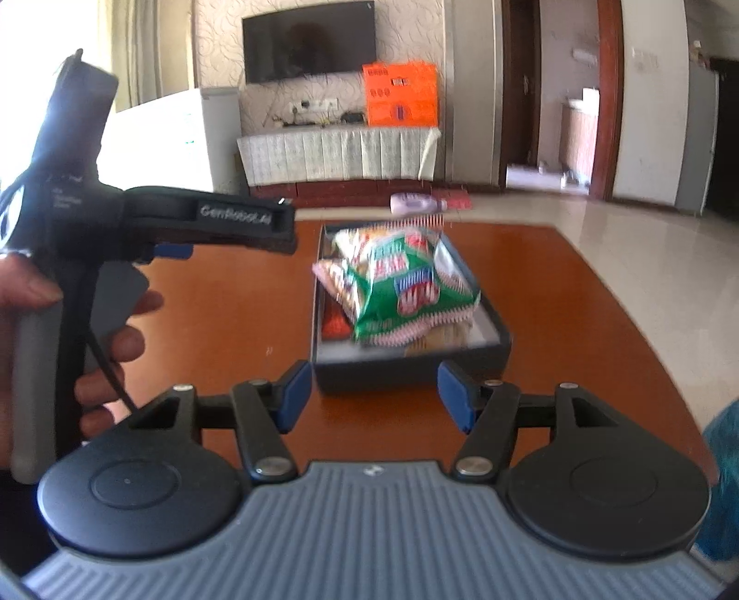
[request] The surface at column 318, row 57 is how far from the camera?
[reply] 1.87 meters
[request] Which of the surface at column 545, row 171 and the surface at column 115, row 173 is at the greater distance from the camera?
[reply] The surface at column 545, row 171
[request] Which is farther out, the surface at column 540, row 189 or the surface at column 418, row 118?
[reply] The surface at column 540, row 189
